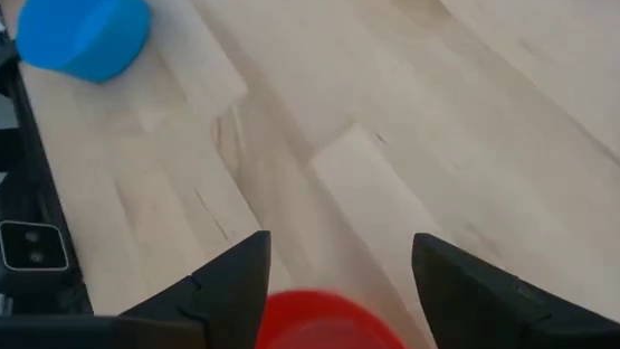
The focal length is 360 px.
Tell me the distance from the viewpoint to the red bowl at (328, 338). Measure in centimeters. 21 cm, roughly.
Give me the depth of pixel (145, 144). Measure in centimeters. About 31 cm from the camera.
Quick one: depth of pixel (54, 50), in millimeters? About 343 mm.
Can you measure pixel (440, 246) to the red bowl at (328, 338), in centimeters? It comes to 14 cm.
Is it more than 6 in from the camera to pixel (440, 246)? No
